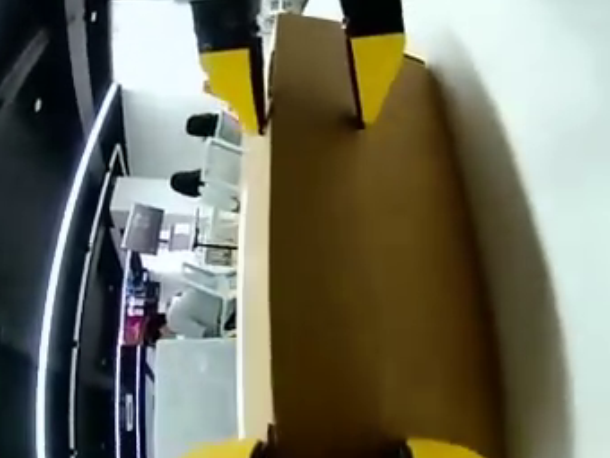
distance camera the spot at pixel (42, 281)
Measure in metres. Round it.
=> 3.45 m
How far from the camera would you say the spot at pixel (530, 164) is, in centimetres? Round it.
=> 15 cm
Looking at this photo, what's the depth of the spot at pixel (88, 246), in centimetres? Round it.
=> 495 cm
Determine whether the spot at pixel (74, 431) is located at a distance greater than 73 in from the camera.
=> Yes
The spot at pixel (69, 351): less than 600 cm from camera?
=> Yes
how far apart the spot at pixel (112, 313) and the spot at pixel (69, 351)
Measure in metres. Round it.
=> 1.26 m
